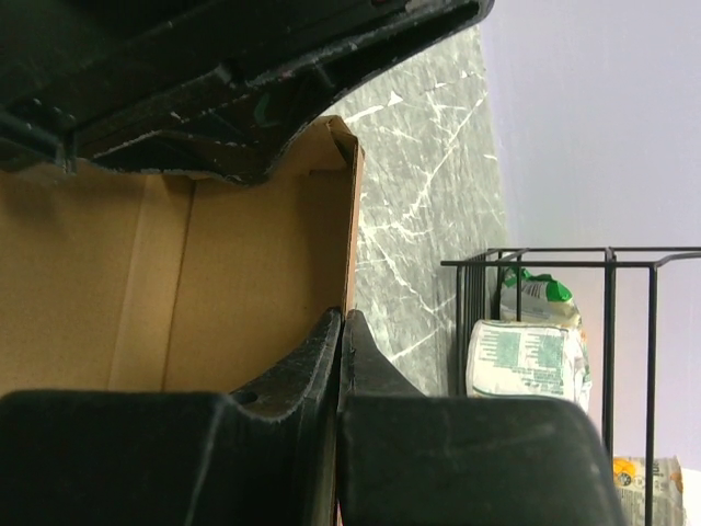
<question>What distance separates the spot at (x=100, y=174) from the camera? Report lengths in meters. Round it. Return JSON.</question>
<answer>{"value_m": 0.15}</answer>
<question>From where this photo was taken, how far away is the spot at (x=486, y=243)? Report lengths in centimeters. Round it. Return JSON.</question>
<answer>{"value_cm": 57}</answer>
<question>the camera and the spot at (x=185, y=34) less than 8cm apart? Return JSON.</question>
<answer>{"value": true}</answer>
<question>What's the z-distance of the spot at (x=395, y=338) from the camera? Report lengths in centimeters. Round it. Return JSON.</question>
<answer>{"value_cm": 35}</answer>
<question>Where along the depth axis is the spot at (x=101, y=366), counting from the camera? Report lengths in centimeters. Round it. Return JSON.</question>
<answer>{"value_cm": 15}</answer>
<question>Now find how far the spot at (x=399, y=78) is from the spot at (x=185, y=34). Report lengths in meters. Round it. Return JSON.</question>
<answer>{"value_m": 0.33}</answer>
